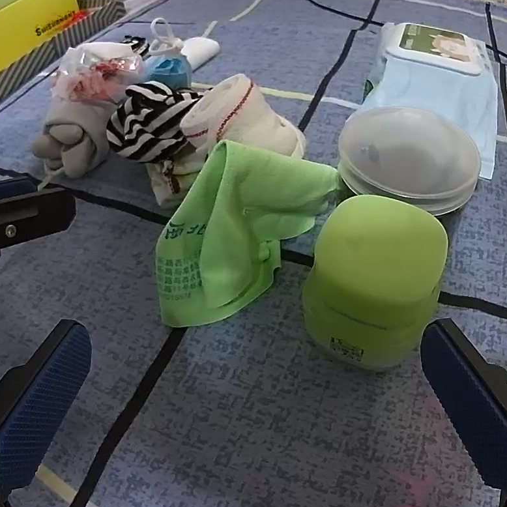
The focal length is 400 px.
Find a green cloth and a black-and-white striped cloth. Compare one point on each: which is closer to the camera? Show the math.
Green cloth: at (252, 198), depth: about 16.8 cm
Black-and-white striped cloth: at (143, 130), depth: about 22.5 cm
Depths: 16.8 < 22.5
Closer to the camera: green cloth
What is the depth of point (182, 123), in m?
0.200
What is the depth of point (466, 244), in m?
0.202
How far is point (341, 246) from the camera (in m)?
0.139
